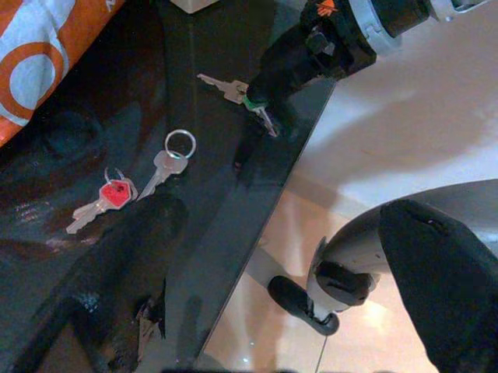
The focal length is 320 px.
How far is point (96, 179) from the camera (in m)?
0.23
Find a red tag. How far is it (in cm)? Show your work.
Pixel: (117, 193)
Endpoints: (108, 201), (126, 182)
Size in the image = sqrt((126 - 108)^2 + (201 - 182)^2) = 26 px
Physical size: about 1.8 cm
Depth = focal length * physical size / size in the image = 320 * 1.8 / 26 = 22.2 cm
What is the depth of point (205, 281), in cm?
21.4
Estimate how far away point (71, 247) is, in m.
0.21
